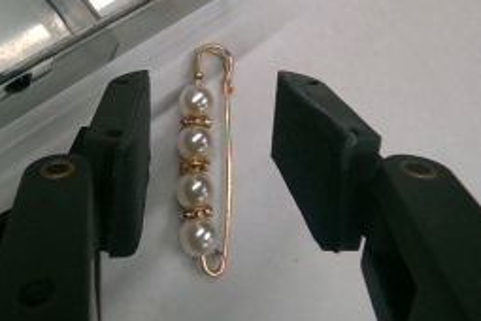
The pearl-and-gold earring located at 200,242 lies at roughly 4.8 inches from the camera.
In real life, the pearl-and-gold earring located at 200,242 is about 2.9 inches long.
